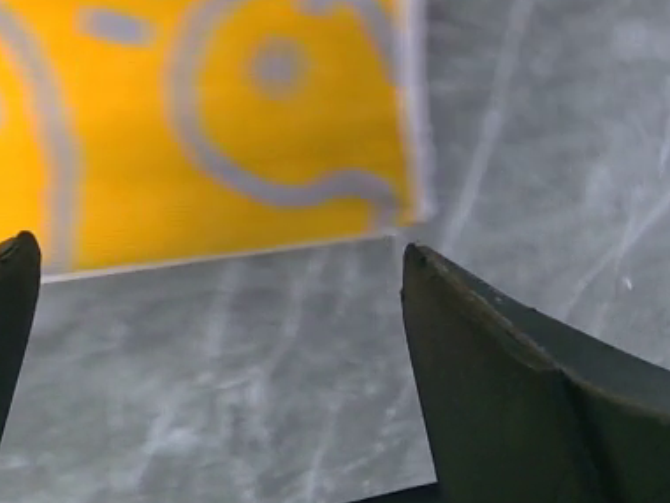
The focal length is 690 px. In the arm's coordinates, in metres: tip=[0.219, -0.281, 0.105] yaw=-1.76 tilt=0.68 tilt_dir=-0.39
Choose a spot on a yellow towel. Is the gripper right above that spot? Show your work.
Yellow towel: pixel (139, 57)
Where the gripper would land: (189, 174)
Gap right in the image ≈ -0.016 m
Gap up in the image ≈ 0.040 m
Image right, in the arm's axes = (cos(yaw), sin(yaw)) = (cos(-1.76), sin(-1.76)) = (-0.188, -0.982)
Image up, in the arm's axes = (-sin(yaw), cos(yaw)) = (0.982, -0.188)
Move = gap right * image right + gap up * image up = -0.016 * (-0.188, -0.982) + 0.040 * (0.982, -0.188) = (0.042, 0.008) m
Target = tip + move = (0.219, -0.281) + (0.042, 0.008) = (0.261, -0.273) m
Distance to move = sqrt(0.042^2 + 0.008^2) = 0.043 m
Lined up (within 0.02 m)? 0.043 >= 0.02, so no
